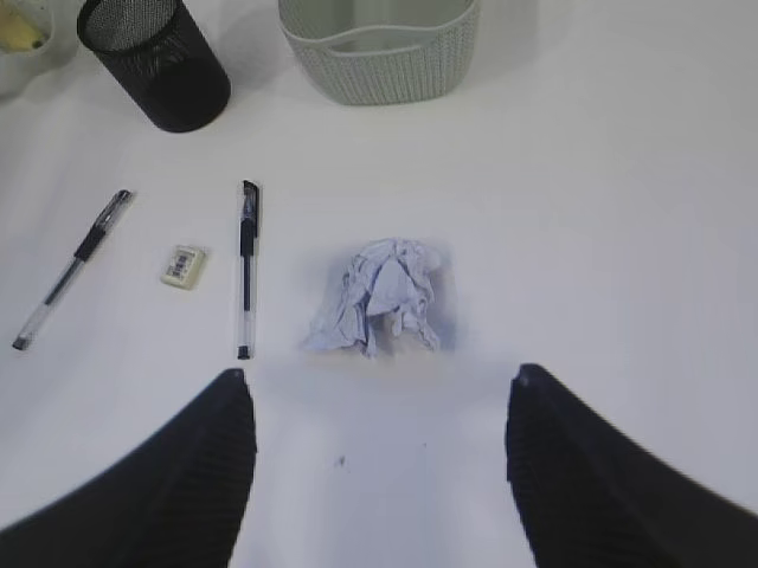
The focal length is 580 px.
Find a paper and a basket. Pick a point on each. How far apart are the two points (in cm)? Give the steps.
Paper: pixel (385, 281), depth ≈ 38.7 cm
Basket: pixel (372, 52), depth ≈ 41.8 cm
Gap across the image ≈ 16.3 cm
Depth gap = 41.8 - 38.7 = 3.1 cm
Straight-line distance = √(gap across the image² + depth gap²) = √(16.3² + 3.1²) = 16.6 cm
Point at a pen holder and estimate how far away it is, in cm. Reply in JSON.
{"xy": [148, 42], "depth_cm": 42.6}
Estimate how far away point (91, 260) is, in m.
0.482
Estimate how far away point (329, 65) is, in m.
0.436
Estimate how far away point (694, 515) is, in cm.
6.9
